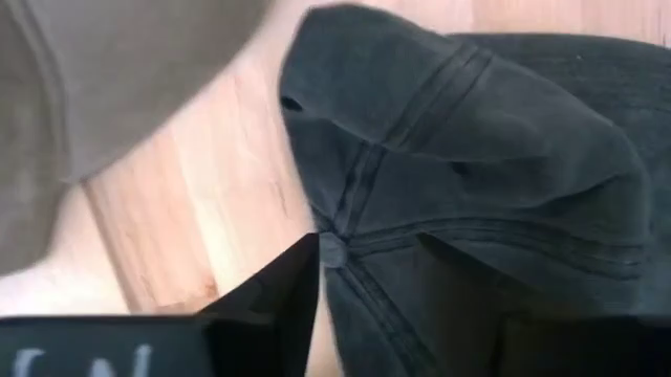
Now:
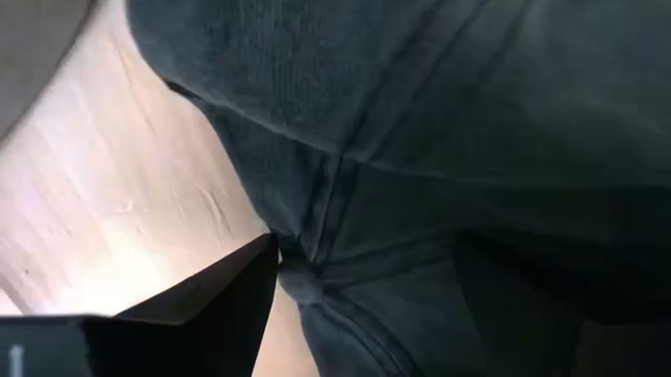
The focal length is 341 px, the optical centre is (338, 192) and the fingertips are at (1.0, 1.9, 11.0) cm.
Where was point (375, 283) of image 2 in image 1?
[382, 254]
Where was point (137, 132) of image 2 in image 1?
[236, 137]
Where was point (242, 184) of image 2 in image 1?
[300, 180]
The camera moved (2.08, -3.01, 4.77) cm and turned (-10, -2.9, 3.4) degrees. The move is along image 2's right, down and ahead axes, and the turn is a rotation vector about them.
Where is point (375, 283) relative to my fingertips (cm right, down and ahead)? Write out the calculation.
In image 1: (382, 254)
Lens distortion: small
Corrected for the turn = (382, 254) rotated by (10, 2.9, -3.4) degrees = (401, 191)
Shift in y = 191 − 283 = -92 px
Pixels from centre = 191 − 192 = -1 px
Depth = (focal length × move down − pixels from centre × move ahead) ÷ shift = (341 × (-3.01) − (-1) × 4.77) ÷ (-92) = (-1026.41 − (-4.77)) ÷ (-92) = -1021.64 ÷ (-92) = 11.1 cm
Right of the camera = (x − centre x) × depth ÷ focal length = (375 − 338) × 11.1 ÷ 341 = 1.2 cm
Down from the camera = (y − centre y) × depth ÷ focal length = (283 − 192) × 11.1 ÷ 341 = 3.0 cm
Offset = (right, down, depth) − fingertips = (1.2, 3.0, 11.1) − (1.0, 1.9, 11.0) = (0.2, 1.1, 0.1) cm
Is that point where the fingertips would close? maybe
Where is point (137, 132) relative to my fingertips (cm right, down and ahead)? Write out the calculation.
In image 1: (236, 137)
Lens distortion: small
Corrected for the turn = (236, 137) rotated by (10, 2.9, -3.4) degrees = (246, 81)
Shift in x = 246 − 137 = 109 px
Pixels from centre = 246 − 338 = -92 px
Depth = (focal length × move right − pixels from centre × move ahead) ÷ shift = (341 × 2.08 − (-92) × 4.77) ÷ 109 = (709.28 − (-438.84)) ÷ 109 = 1148.12 ÷ 109 = 10.5 cm
Right of the camera = (x − centre x) × depth ÷ focal length = (137 − 338) × 10.5 ÷ 341 = -6.2 cm
Down from the camera = (y − centre y) × depth ÷ focal length = (132 − 192) × 10.5 ÷ 341 = -1.8 cm
Offset = (right, down, depth) − fingertips = (-6.2, -1.8, 10.5) − (1.0, 1.9, 11.0) = (-7.2, -3.7, -0.5) cm
Is that point where the fingertips would close? no
